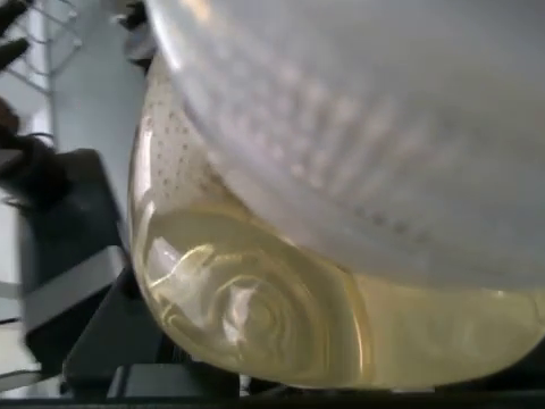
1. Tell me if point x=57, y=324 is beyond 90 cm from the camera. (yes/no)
No
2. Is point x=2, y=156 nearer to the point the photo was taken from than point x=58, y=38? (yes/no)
Yes
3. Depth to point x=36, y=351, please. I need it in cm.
Approximately 40.3 cm.
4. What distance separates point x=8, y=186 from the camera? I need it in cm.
About 46.1 cm.
